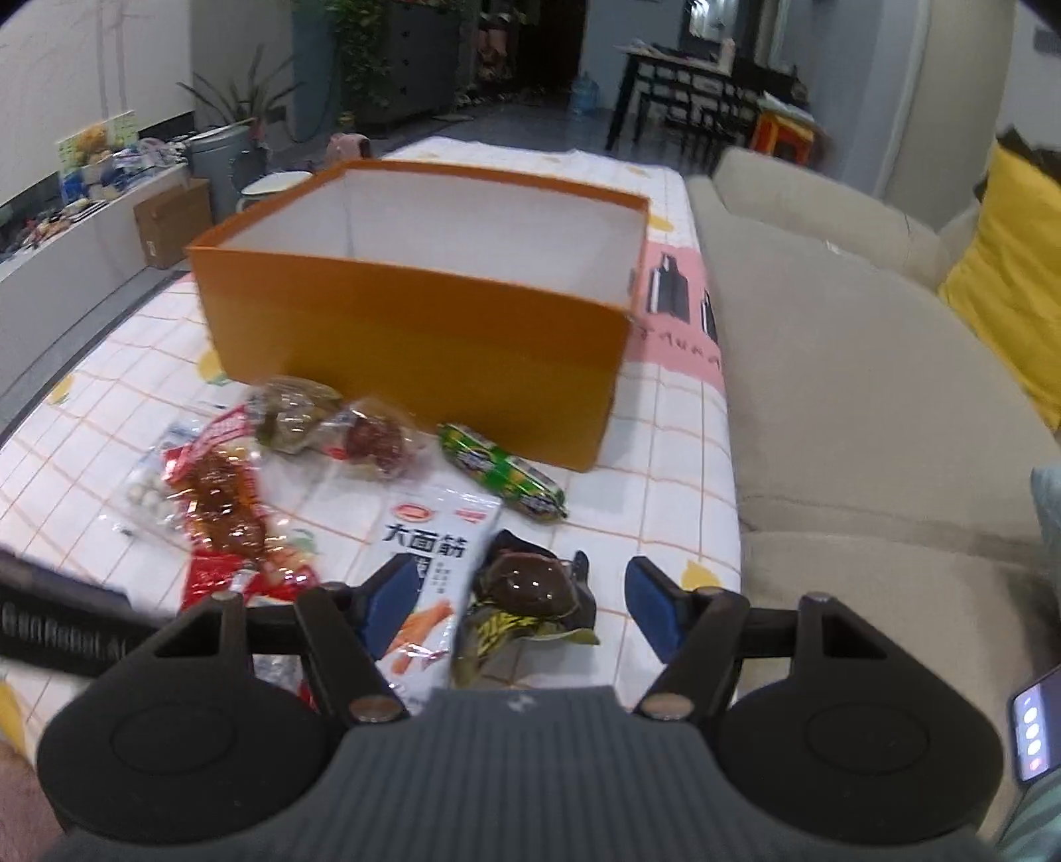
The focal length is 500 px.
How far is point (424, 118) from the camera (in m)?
3.182
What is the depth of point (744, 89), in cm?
226.2
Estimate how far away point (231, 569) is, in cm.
21.0
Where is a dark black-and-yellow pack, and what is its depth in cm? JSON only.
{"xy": [524, 597], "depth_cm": 21.1}
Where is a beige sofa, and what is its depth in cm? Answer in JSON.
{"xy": [863, 398], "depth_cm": 40.7}
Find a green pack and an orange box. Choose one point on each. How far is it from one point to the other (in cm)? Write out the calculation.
Green pack: at (504, 475), depth: about 27.2 cm
Orange box: at (425, 332), depth: about 25.9 cm
Offset across the image: about 8.7 cm
Depth offset = 27.2 - 25.9 = 1.3 cm
Straight-line distance = sqrt(offset across the image^2 + depth offset^2) = sqrt(8.7^2 + 1.3^2) = 8.8 cm
